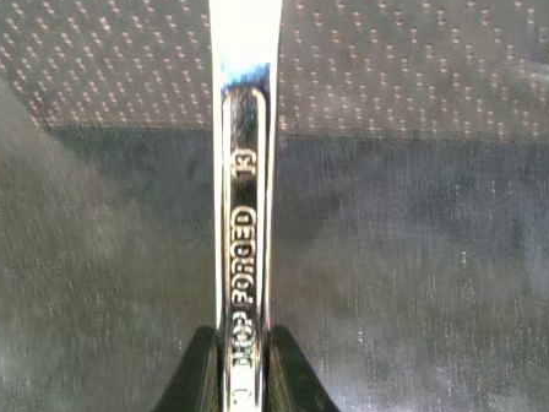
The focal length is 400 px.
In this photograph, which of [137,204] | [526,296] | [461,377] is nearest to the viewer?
[461,377]

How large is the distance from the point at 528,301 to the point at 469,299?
0.129 ft

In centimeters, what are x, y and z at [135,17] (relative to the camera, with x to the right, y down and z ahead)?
(-10.0, -13.5, 27.5)

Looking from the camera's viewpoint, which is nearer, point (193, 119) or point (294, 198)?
point (294, 198)

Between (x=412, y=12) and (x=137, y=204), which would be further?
(x=137, y=204)

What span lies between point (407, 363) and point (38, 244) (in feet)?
1.038

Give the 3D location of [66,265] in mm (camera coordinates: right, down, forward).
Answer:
(-180, 52, 326)

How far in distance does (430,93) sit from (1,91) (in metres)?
0.438

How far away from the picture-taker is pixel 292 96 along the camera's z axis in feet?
1.086

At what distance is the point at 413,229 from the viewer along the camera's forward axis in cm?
32.9

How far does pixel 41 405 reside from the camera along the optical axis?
11.03 inches

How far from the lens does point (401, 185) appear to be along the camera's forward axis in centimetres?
34.6

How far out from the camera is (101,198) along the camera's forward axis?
0.353m

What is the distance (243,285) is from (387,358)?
0.239 metres

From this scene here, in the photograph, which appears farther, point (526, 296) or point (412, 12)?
point (526, 296)

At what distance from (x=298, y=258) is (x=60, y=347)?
20.2 centimetres

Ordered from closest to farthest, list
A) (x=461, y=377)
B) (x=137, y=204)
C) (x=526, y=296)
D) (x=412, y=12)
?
1. (x=412, y=12)
2. (x=461, y=377)
3. (x=526, y=296)
4. (x=137, y=204)

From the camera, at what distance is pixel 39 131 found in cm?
38.8

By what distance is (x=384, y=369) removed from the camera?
0.286 metres

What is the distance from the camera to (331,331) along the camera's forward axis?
0.298 m

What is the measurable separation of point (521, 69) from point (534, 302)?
0.164 meters

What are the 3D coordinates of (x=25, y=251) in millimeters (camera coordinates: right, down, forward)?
(-223, 41, 332)

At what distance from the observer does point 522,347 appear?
29.0cm
